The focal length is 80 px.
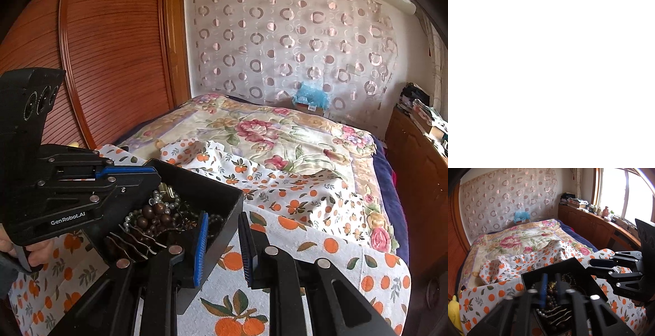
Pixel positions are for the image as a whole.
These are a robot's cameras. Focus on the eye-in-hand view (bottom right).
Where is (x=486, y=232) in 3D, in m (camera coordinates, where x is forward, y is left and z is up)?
(1.335, 1.521, 0.545)

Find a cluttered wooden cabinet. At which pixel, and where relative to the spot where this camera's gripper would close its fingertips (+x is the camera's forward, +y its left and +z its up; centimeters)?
[590,224], offset (111.1, -70.0, 59.8)

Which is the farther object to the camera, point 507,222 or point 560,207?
point 560,207

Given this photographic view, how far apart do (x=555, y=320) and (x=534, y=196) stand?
1.991 meters

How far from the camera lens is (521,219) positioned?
1.511 metres

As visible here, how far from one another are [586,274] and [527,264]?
47.7 cm

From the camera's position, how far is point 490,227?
1332mm

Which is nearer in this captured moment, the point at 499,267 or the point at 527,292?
the point at 527,292

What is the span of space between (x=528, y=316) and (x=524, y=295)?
0.028 m

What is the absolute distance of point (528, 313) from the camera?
49 millimetres

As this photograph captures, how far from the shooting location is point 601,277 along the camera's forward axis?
11.2 cm

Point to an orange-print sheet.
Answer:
[487,297]

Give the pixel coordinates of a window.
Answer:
[616,188]

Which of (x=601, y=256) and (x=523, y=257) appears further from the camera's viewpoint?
(x=523, y=257)

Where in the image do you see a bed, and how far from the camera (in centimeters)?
(527, 240), 83.2 centimeters

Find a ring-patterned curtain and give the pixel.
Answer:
(506,200)

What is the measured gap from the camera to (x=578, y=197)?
145.6 cm

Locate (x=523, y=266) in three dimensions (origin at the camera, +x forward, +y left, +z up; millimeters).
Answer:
(556, 203, -76)

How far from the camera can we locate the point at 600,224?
1048 mm

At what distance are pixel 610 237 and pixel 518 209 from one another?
189.8 centimetres

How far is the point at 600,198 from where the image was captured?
48.34 inches

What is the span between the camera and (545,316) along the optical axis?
0.117m
